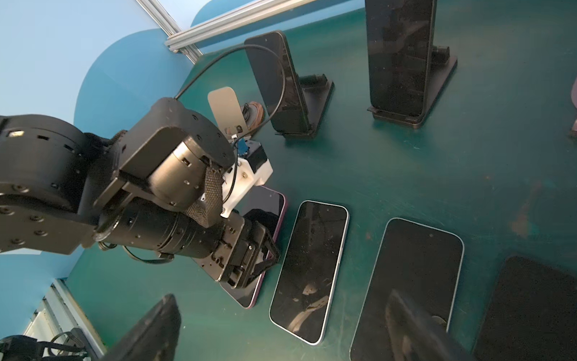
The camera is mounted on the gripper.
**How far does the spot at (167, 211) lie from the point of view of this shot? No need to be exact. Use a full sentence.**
In camera coordinates, the spot at (167, 211) has a depth of 0.20 m.

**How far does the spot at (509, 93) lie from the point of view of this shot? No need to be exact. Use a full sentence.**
In camera coordinates, the spot at (509, 93) has a depth of 0.30 m.

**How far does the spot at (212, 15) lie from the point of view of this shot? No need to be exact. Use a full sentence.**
In camera coordinates, the spot at (212, 15) has a depth of 0.65 m.

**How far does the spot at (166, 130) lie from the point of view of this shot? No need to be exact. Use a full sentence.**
In camera coordinates, the spot at (166, 130) has a depth of 0.16 m.

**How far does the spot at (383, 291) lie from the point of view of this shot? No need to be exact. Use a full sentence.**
In camera coordinates, the spot at (383, 291) has a depth of 0.26 m.

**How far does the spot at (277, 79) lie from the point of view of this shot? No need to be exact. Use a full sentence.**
In camera coordinates, the spot at (277, 79) has a depth of 0.34 m.

